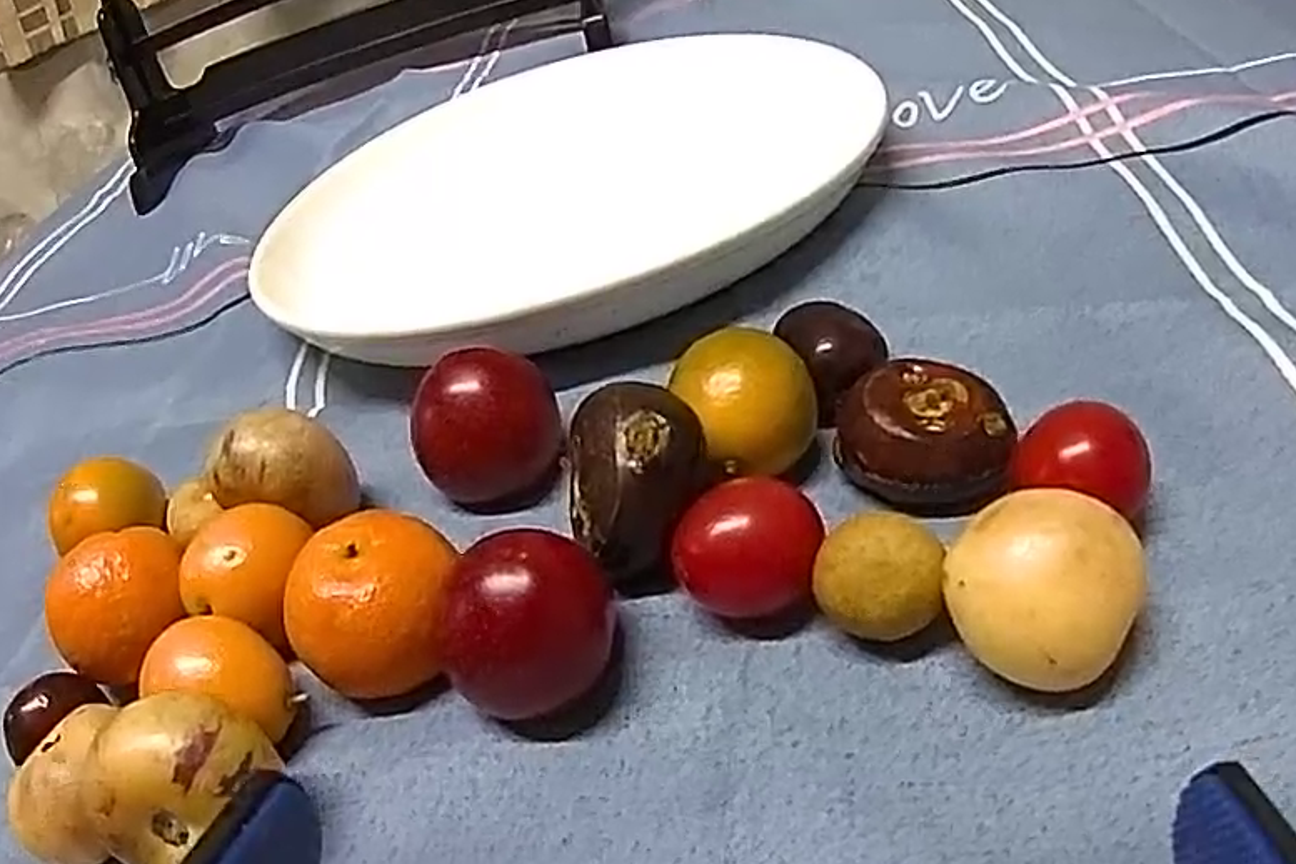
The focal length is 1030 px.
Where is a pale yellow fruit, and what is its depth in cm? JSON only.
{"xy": [1048, 566], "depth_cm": 17.8}
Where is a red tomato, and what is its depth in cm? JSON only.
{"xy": [1085, 446], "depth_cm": 20.6}
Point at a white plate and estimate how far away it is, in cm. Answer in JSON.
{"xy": [584, 197], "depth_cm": 40.8}
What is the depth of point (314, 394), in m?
0.34
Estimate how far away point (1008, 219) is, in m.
0.33
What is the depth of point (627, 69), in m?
0.47
